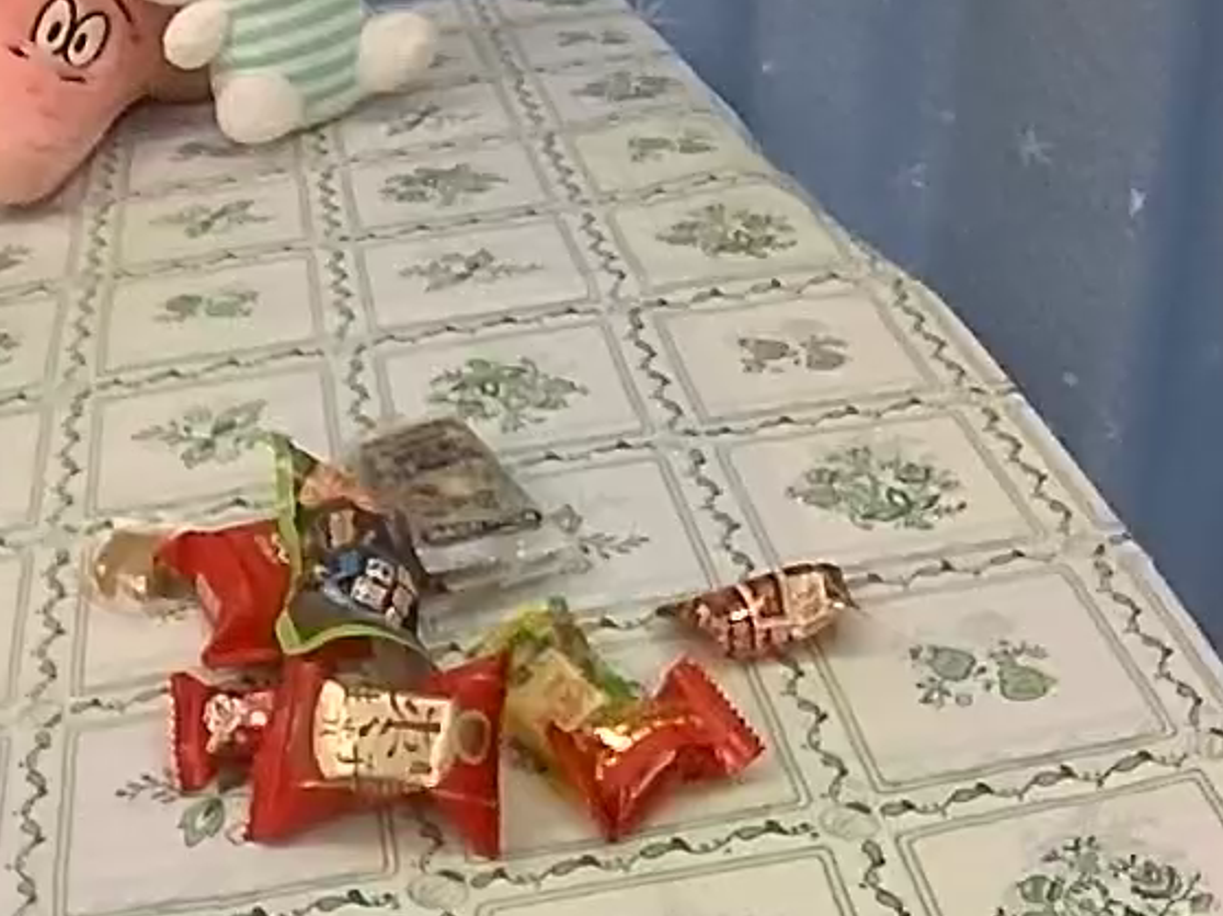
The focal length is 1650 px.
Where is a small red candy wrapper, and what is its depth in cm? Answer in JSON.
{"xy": [338, 746], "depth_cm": 39.3}
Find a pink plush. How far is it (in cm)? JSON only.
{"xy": [47, 44], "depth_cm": 72.3}
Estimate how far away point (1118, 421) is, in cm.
107.1
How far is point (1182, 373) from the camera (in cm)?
107.3
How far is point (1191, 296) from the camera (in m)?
1.028
